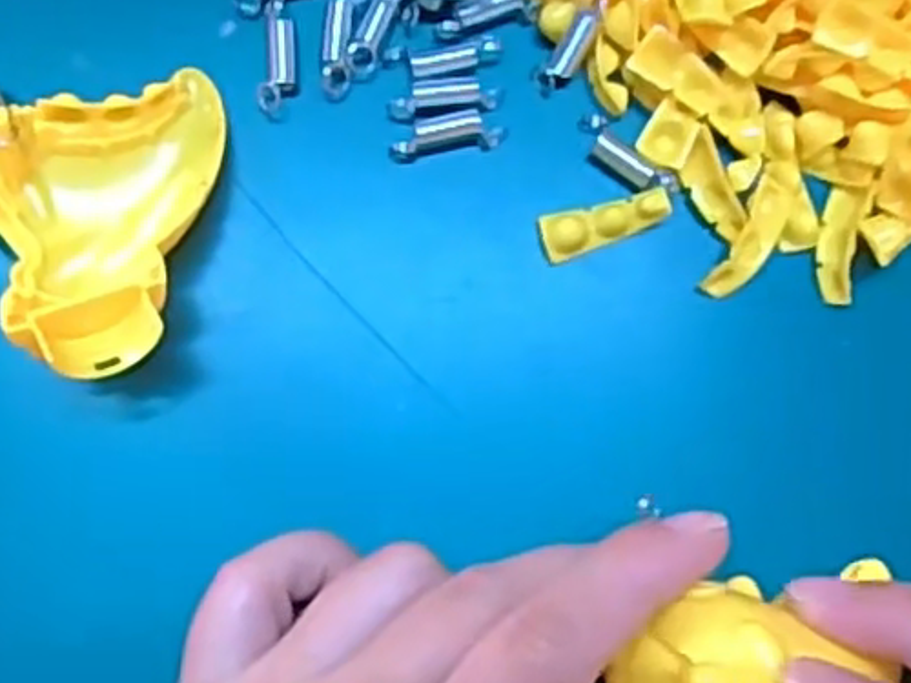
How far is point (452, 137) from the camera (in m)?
0.270
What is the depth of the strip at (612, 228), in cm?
27.1
